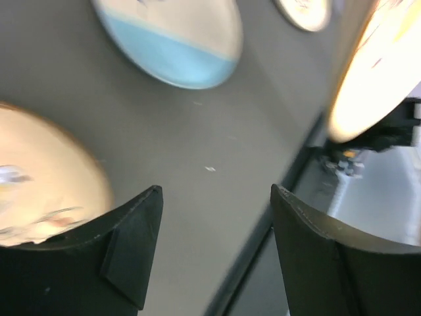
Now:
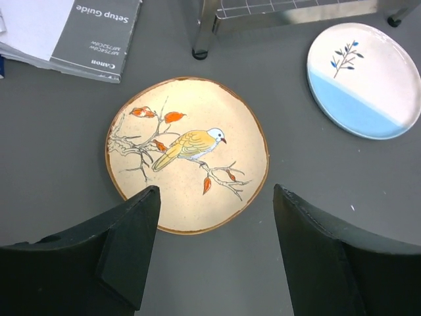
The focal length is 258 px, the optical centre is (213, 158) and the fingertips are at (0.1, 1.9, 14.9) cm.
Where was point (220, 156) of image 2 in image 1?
[32, 204]
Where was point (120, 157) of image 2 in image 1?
out of view
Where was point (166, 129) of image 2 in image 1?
out of view
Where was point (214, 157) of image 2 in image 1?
[23, 211]
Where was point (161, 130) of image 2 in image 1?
out of view
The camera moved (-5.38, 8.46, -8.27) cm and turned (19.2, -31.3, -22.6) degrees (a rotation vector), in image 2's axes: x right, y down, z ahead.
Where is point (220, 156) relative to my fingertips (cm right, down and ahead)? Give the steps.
In image 1: (32, 204)
Lens distortion: small
Corrected for the turn = (32, 204) rotated by (-19.2, 31.3, 22.6) degrees = (169, 241)
Parallax in y = 241 - 156 = 85 px
Pixels from centre = 241 - 158 = 83 px
Depth = (focal length × move down - pixels from centre × move ahead) / parallax = (258 × 8.46 - 83 × (-8.27)) / 85 = (2182.68 - (-686.41)) / 85 = 2869.09 / 85 = 33.8 cm
Right of the camera = (x - centre x) × depth / focal length = (220 - 213) × 33.8 / 258 = 0.9 cm
Down from the camera = (y - centre y) × depth / focal length = (156 - 158) × 33.8 / 258 = -0.3 cm
Offset = (right, down, depth) - fingertips = (0.9, -0.3, 33.8) - (0.1, 1.9, 14.9) = (0.8, -2.2, 18.9) cm
Between the fingers? no
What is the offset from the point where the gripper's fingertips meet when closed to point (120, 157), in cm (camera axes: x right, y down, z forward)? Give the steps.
In image 1: out of view, so can't triangulate
Depth by eye ≈ 31.3 cm
Right of the camera = (x - centre x) × depth / focal length = (120 - 213) × 31.3 / 258 = -11.3 cm
Down from the camera = (y - centre y) × depth / focal length = (157 - 158) × 31.3 / 258 = -0.1 cm
Offset = (right, down, depth) - fingertips = (-11.3, -0.1, 31.3) - (0.1, 1.9, 14.9) = (-11.4, -2.0, 16.4) cm
Between the fingers? no
